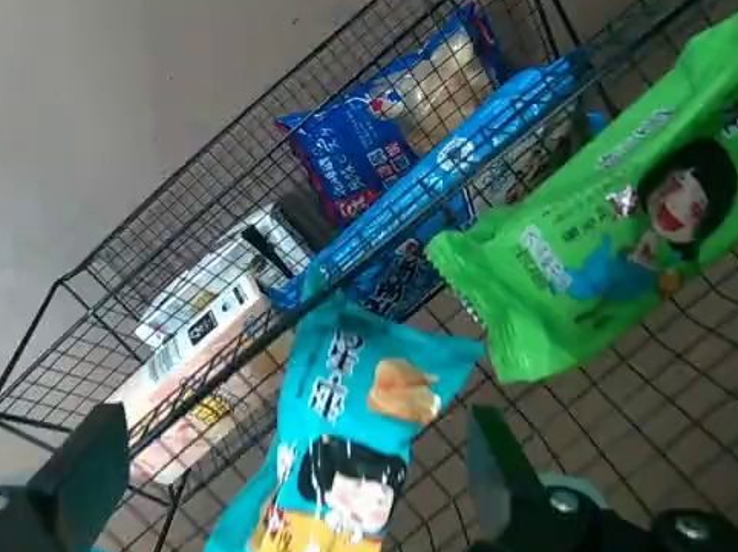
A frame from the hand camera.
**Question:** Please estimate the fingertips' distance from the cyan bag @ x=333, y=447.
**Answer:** 1.6 cm

